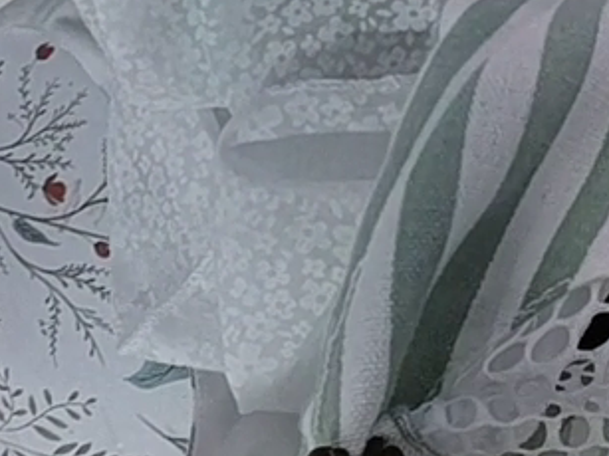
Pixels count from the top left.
In the depth comparison of the spot at (x=594, y=36) and the spot at (x=24, y=66), the closer one is the spot at (x=594, y=36).
The straight-line distance between the spot at (x=28, y=54) and the spot at (x=344, y=213) is 178 millimetres.
The 3D distance between the spot at (x=155, y=330) and the spot at (x=24, y=66) comes to 128 millimetres.
Straight-line distance, the spot at (x=594, y=36) to the spot at (x=244, y=223): 83 millimetres.
Between the spot at (x=28, y=54) and the spot at (x=155, y=330), the greater distance from the camera belongs to the spot at (x=28, y=54).
